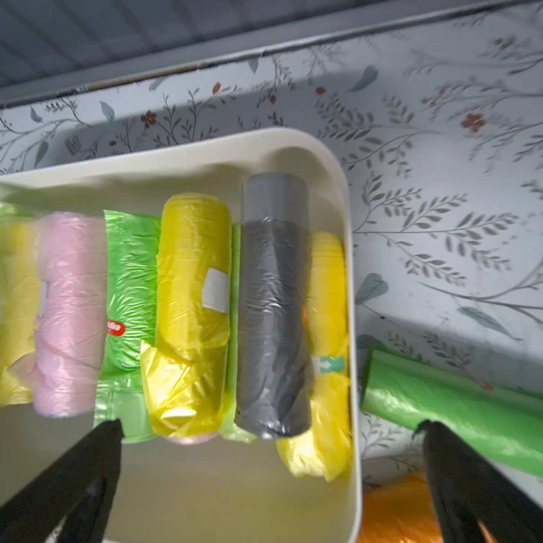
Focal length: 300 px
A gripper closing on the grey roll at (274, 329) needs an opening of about 40 mm.
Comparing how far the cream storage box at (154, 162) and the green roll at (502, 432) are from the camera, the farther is the cream storage box.
